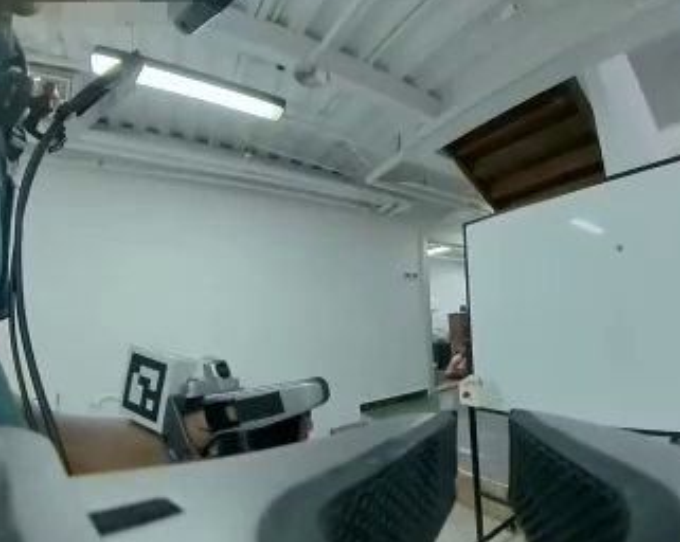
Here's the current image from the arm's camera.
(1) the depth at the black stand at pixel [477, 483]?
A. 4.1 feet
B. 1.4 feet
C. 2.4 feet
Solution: A. 4.1 feet
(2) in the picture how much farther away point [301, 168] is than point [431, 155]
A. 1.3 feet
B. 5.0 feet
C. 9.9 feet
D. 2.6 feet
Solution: D. 2.6 feet
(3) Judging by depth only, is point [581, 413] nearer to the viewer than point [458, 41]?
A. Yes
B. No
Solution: A. Yes
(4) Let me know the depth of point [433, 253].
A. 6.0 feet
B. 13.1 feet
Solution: B. 13.1 feet
